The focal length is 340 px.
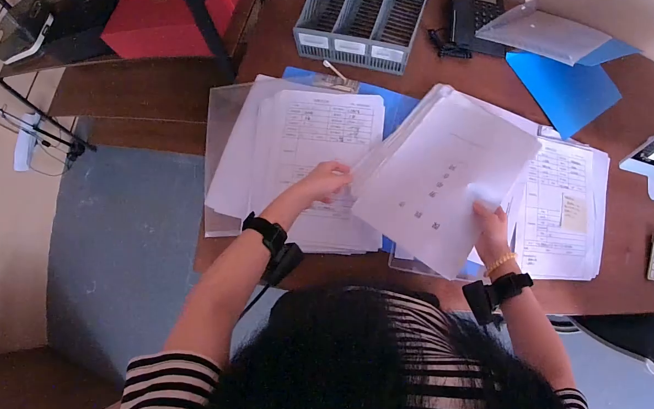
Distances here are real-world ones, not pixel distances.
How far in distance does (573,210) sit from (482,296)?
33.8cm

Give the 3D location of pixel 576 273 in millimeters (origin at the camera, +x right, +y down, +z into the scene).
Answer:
(512, 144, 551)

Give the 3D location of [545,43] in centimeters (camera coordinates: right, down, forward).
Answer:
(42.7, -32.6, 51.7)

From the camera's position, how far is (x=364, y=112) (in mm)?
631

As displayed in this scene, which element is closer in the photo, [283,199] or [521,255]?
[283,199]

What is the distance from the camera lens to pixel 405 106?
0.639 meters

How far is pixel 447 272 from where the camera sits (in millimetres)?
502

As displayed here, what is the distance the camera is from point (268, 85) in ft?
2.117

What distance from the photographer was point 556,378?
317 millimetres

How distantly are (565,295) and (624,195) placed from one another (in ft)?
0.984

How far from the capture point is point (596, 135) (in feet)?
2.051

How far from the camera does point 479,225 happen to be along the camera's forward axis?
19.90 inches

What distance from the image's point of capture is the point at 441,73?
2.086 ft

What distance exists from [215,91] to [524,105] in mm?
658

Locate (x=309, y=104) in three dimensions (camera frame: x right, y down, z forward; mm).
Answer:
(-35, -194, 637)

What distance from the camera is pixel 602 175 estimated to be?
578 mm

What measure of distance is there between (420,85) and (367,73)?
0.113 meters

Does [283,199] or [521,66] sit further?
[521,66]

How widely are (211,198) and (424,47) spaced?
54.5 centimetres

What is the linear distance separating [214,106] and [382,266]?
46.6 centimetres
